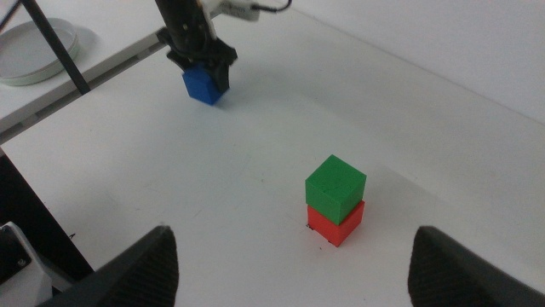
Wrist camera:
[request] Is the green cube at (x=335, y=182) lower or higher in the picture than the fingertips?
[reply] Higher
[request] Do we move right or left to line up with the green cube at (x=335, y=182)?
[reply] Right
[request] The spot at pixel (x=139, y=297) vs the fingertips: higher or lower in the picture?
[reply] Lower
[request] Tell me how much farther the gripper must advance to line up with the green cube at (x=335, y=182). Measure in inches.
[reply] 11.1 inches
